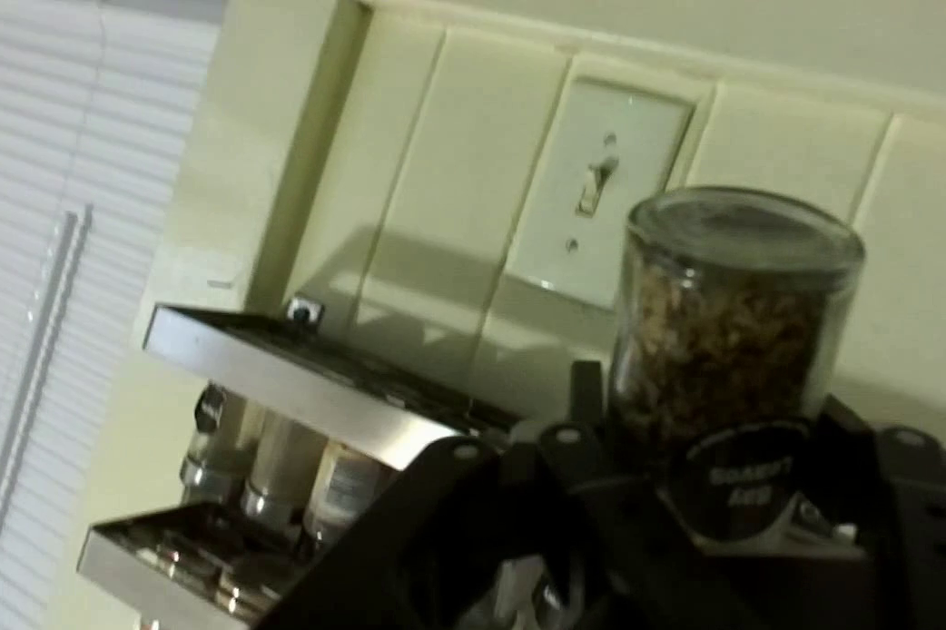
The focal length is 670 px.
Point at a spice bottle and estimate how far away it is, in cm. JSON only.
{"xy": [743, 261], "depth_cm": 11.2}
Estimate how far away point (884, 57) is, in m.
0.30
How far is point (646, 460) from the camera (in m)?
0.13
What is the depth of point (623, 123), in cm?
34.8
